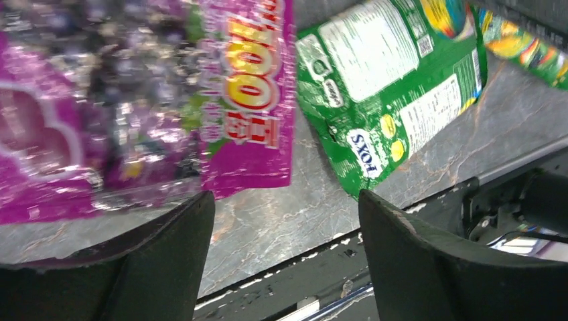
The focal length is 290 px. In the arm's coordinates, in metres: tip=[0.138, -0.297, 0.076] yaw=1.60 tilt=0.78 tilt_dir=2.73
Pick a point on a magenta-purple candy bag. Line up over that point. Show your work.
Magenta-purple candy bag: pixel (134, 100)
Going straight down, the gripper lands at: (270, 187)
Gap right in the image ≈ -0.066 m
Gap up in the image ≈ 0.049 m
Image right, in the arm's axes = (cos(yaw), sin(yaw)) = (cos(1.60), sin(1.60)) = (-0.029, 1.000)
Image up, in the arm's axes = (-sin(yaw), cos(yaw)) = (-1.000, -0.029)
Move = gap right × image right + gap up × image up = -0.066 × (-0.029, 1.000) + 0.049 × (-1.000, -0.029) = (-0.047, -0.067) m
New position = tip + move = (0.138, -0.297) + (-0.047, -0.067) = (0.091, -0.364) m
Distance to move = √((-0.047)² + (-0.067)²) = 0.082 m
Lined up before moving (within 0.02 m)? 0.082 ≥ 0.02, so no
